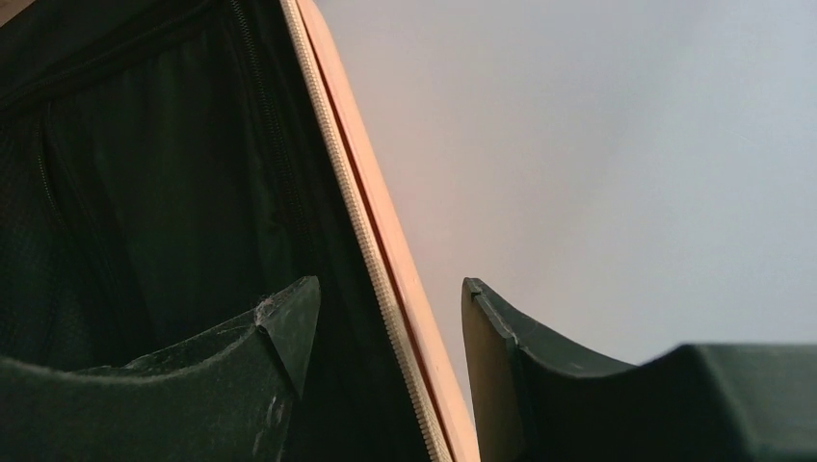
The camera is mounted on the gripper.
Would the hand remain short of the zipper at 355,207 following a 1.3 centimetres forward move along its axis?
yes

left or right of the gripper, the zipper at 355,207?
left

